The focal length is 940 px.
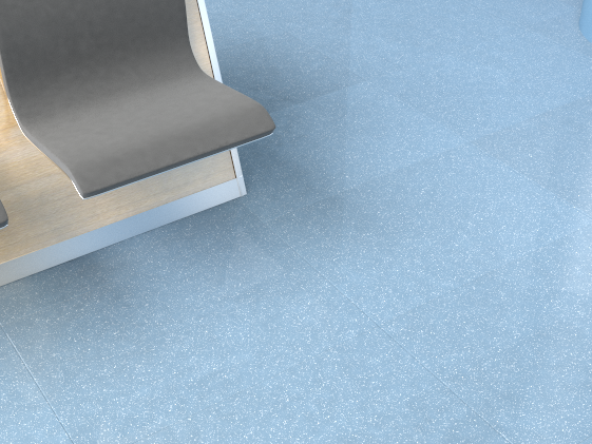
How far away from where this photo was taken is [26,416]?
1947mm

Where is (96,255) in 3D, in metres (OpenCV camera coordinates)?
(-0.51, 0.09, 2.39)

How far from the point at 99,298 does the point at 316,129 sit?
979mm

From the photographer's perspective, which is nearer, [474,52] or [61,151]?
[61,151]

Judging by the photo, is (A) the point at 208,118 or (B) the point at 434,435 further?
(A) the point at 208,118

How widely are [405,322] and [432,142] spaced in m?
0.82

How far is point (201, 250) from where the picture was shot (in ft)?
7.92

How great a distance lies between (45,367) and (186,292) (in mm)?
390

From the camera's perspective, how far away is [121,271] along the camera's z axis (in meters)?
2.34

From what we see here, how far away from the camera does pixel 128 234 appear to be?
2.45 m

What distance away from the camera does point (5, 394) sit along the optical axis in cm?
200

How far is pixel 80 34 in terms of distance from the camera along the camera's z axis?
2224 mm

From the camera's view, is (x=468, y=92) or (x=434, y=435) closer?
(x=434, y=435)

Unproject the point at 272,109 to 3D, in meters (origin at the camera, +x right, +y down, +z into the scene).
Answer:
(-0.08, -0.36, 3.02)

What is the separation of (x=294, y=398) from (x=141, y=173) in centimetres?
58

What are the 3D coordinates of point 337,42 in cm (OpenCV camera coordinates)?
(15, -66, 342)

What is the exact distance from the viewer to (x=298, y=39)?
3.44 metres

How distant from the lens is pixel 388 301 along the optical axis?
2.26 metres

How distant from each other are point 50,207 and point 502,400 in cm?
117

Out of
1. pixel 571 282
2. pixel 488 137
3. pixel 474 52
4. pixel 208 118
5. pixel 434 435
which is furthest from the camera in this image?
pixel 474 52

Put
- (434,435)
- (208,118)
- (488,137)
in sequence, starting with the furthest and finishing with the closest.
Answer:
(488,137), (208,118), (434,435)

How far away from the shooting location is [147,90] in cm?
231

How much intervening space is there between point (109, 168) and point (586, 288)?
1.18m
